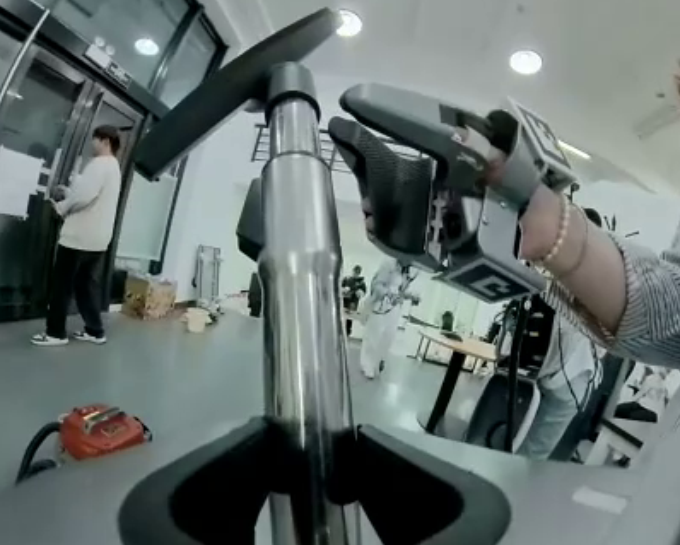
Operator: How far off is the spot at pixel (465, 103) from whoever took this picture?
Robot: Approximately 4.125 m
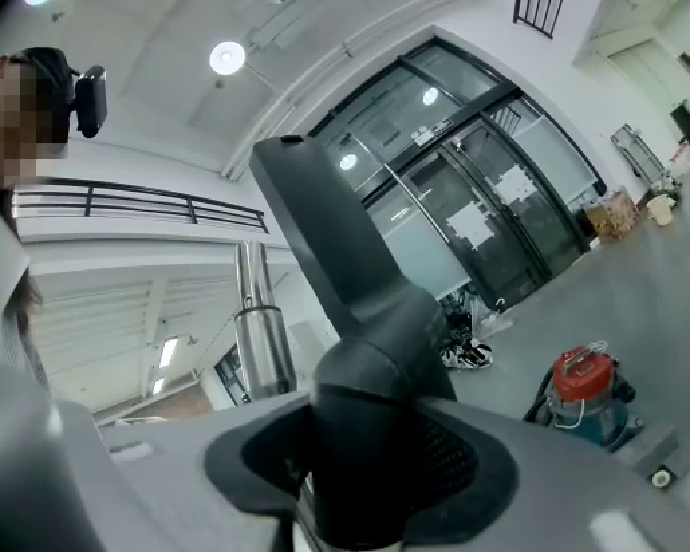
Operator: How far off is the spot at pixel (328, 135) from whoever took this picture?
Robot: Approximately 3.530 m
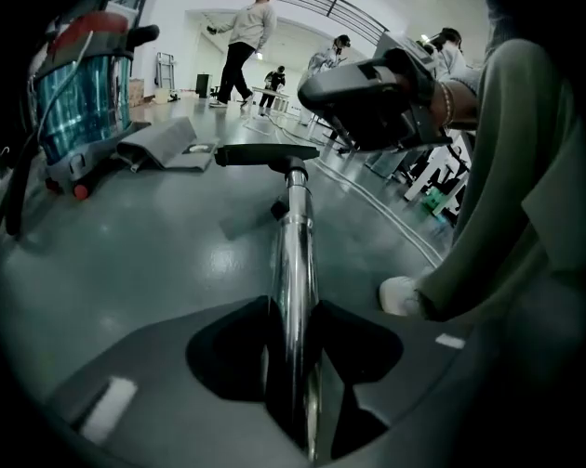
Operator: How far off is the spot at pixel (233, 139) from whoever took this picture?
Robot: Approximately 0.534 m
